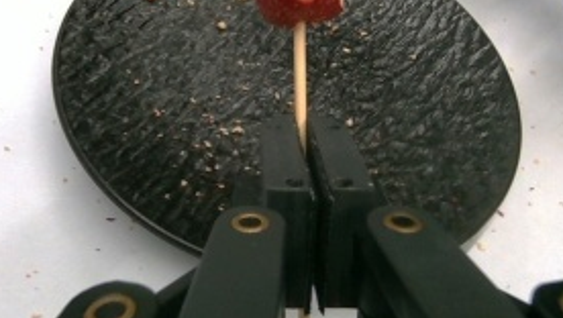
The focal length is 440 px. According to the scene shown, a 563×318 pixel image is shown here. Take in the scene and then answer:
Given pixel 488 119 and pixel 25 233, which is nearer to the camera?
pixel 25 233

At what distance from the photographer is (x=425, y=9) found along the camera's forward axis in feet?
0.794

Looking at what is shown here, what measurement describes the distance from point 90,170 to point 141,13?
0.303ft

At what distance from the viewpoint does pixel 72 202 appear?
167 mm

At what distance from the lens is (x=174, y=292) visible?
0.068 metres

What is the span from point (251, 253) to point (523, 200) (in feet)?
0.600

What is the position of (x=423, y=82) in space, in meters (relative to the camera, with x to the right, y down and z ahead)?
(0.069, -0.038, 0.219)

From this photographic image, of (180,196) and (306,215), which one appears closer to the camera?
(306,215)

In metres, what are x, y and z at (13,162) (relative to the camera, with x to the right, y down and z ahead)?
(-0.107, 0.001, 0.171)

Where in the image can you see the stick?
(300, 78)

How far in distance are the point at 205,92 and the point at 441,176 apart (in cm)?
10.6

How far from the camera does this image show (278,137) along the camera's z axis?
0.320ft

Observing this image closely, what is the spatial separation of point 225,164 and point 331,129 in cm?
8.4

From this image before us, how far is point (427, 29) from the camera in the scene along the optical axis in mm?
236

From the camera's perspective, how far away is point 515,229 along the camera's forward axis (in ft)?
0.655

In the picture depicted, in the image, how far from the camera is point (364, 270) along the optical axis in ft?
0.255

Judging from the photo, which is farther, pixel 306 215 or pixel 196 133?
pixel 196 133

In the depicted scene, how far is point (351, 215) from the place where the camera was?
0.258 feet
